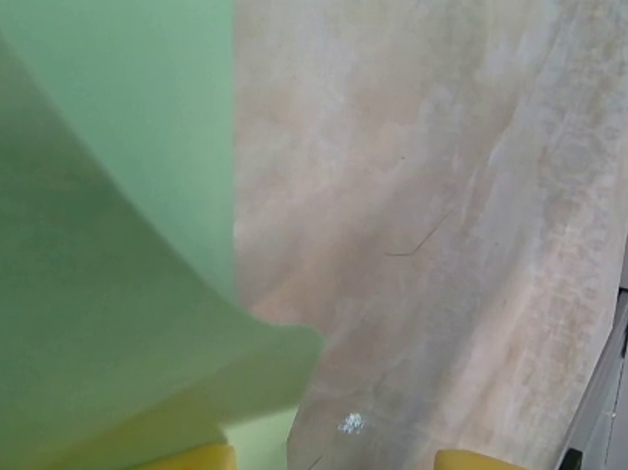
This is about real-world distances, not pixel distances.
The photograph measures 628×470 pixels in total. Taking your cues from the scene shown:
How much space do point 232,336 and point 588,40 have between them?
22.9 cm

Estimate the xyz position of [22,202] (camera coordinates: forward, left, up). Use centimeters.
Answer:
(6.9, 3.3, 0.4)

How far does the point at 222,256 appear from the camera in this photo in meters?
0.097

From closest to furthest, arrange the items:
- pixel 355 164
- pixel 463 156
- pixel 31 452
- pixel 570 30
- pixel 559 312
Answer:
pixel 31 452, pixel 355 164, pixel 463 156, pixel 570 30, pixel 559 312

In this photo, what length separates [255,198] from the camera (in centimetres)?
10.2

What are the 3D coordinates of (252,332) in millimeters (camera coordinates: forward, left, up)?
(105, 11, -17)

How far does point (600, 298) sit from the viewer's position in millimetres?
428

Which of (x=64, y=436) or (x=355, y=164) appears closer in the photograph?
(x=64, y=436)

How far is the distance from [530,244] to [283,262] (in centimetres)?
16.5

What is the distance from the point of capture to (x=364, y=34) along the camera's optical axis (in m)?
0.119

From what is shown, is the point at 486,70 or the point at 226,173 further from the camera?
the point at 486,70

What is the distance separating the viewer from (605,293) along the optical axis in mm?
445

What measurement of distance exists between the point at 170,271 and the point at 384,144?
0.064 metres

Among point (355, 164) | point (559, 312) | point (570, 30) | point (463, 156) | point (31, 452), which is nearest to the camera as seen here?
point (31, 452)

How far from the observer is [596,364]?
493 millimetres

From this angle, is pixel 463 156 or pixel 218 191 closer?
pixel 218 191

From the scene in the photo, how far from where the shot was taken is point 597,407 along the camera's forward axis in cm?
52.2

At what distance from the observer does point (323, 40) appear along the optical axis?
10.9 centimetres

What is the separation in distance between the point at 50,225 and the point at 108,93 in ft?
0.058

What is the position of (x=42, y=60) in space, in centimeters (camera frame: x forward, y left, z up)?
(6.8, 3.0, 1.9)

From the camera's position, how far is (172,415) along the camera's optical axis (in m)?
0.092
